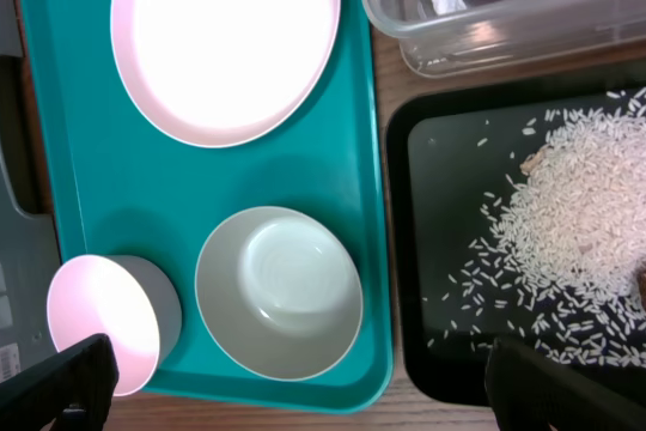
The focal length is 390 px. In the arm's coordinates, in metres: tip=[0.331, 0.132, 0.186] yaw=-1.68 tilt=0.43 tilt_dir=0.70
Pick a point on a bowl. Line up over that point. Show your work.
Bowl: pixel (280, 297)
Spot straight below the gripper: (384, 231)
Offset right in the image: about -0.080 m
Offset up in the image: about -0.059 m
Image right, in the arm's axes = (cos(yaw), sin(yaw)) = (cos(-1.68), sin(-1.68)) = (-0.109, -0.994)
Image up, in the arm's axes = (-sin(yaw), cos(yaw)) = (0.994, -0.109)
Move = offset right * image right + offset up * image up = -0.080 * (-0.109, -0.994) + (-0.059) * (0.994, -0.109) = (-0.050, 0.086) m
Goal = tip + move = (0.331, 0.132) + (-0.050, 0.086) = (0.281, 0.218) m
Length of the move = sqrt((-0.050)^2 + 0.086^2) = 0.099 m
Lined up already (within 0.02 m)? 0.099 >= 0.02, so no
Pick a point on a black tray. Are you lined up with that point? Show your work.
Black tray: pixel (439, 220)
Spot straight below the gripper: (384, 231)
Offset right in the image: about 0.035 m
Offset up in the image: about 0.008 m
Image right, in the arm's axes = (cos(yaw), sin(yaw)) = (cos(-1.68), sin(-1.68)) = (-0.109, -0.994)
Image up, in the arm's axes = (-sin(yaw), cos(yaw)) = (0.994, -0.109)
Move = offset right * image right + offset up * image up = 0.035 * (-0.109, -0.994) + 0.008 * (0.994, -0.109) = (0.004, -0.036) m
Goal = tip + move = (0.331, 0.132) + (0.004, -0.036) = (0.335, 0.096) m
Length of the move = sqrt(0.004^2 + (-0.036)^2) = 0.036 m
Lined up (within 0.02 m)? 0.036 >= 0.02, so no
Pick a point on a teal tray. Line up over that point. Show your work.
Teal tray: pixel (147, 189)
Spot straight below the gripper: (384, 231)
Offset right in the image: about -0.209 m
Offset up in the image: about 0.021 m
Image right, in the arm's axes = (cos(yaw), sin(yaw)) = (cos(-1.68), sin(-1.68)) = (-0.109, -0.994)
Image up, in the arm's axes = (-sin(yaw), cos(yaw)) = (0.994, -0.109)
Move = offset right * image right + offset up * image up = -0.209 * (-0.109, -0.994) + 0.021 * (0.994, -0.109) = (0.044, 0.205) m
Goal = tip + move = (0.331, 0.132) + (0.044, 0.205) = (0.375, 0.337) m
Length of the move = sqrt(0.044^2 + 0.205^2) = 0.210 m
Lined up already (within 0.02 m)? 0.210 >= 0.02, so no
